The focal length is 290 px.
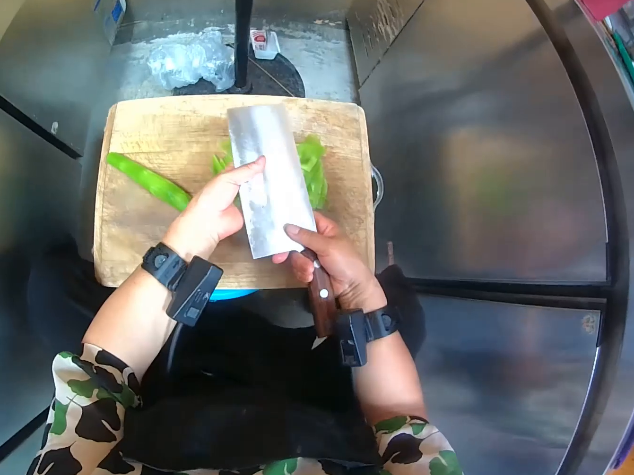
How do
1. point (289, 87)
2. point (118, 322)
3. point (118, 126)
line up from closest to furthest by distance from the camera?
point (118, 322) < point (118, 126) < point (289, 87)

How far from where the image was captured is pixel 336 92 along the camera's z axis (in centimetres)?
91.7

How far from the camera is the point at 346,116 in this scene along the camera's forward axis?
506mm

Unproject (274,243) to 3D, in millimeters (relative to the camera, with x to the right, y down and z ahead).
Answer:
(-53, 7, 353)

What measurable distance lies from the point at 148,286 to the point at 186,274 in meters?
0.04

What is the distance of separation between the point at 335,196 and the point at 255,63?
60.5 cm

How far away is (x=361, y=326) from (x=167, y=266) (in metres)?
0.22

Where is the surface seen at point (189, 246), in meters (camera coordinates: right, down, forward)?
(-0.138, 0.010, 0.293)

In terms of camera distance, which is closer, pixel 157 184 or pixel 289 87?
pixel 157 184

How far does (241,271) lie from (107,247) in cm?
23.4

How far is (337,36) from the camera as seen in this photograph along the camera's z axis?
92.0 cm

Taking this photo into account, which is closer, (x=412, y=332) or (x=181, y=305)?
(x=181, y=305)

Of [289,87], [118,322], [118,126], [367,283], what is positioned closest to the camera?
[118,322]

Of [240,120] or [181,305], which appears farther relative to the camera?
[240,120]

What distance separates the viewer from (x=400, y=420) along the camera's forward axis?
0.29 m

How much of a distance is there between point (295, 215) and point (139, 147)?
30.4 cm

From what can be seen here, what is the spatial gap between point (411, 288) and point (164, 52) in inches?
36.50

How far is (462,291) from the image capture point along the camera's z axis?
433mm

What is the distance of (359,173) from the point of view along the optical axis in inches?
19.96

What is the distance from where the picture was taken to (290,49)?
88.8cm

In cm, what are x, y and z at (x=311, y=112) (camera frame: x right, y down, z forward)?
(-0.6, -22.7, 49.0)

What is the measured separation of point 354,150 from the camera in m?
0.51

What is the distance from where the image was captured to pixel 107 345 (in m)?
0.21
